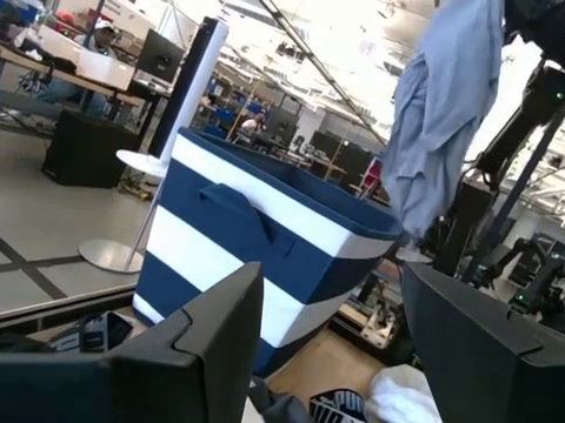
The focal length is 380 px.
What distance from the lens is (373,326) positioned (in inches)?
32.44

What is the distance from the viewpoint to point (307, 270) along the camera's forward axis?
41.4cm

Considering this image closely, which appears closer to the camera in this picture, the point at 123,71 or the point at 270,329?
the point at 270,329

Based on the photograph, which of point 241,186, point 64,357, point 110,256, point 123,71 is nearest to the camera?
point 64,357

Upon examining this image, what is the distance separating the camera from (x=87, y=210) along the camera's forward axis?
3.110 metres

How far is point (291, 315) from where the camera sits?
0.427m

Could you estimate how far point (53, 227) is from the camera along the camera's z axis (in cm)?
262.7

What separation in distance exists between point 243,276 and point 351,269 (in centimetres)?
38.3

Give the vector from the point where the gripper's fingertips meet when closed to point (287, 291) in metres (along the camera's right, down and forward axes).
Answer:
(-0.010, 0.070, 0.318)

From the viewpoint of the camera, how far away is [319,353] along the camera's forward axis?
0.669 meters

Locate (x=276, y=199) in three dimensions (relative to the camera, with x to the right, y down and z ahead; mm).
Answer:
(-7, -14, 421)

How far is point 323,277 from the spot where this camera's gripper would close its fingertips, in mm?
305

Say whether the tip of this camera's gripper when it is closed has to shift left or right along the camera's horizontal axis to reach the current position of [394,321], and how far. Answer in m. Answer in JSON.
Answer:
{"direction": "right", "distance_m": 0.240}

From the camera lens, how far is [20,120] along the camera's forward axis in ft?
11.069

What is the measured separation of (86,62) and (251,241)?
3.714m

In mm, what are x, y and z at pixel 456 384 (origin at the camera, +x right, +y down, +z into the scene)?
(35, 35, 75)

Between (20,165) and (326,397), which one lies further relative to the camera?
(20,165)

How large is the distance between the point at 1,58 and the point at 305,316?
3.381 meters

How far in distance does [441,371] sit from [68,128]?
3.800 meters

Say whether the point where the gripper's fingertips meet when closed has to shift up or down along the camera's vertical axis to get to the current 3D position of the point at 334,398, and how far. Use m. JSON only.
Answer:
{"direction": "down", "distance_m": 0.231}

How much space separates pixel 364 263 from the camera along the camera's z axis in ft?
1.595

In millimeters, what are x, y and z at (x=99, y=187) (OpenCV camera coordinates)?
(-1730, -228, 3696)

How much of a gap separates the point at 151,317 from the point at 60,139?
3.407m

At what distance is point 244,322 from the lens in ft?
0.265

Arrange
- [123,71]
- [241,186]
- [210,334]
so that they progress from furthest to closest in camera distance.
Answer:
[123,71] → [241,186] → [210,334]

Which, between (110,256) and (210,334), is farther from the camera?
(110,256)

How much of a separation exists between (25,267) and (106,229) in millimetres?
879
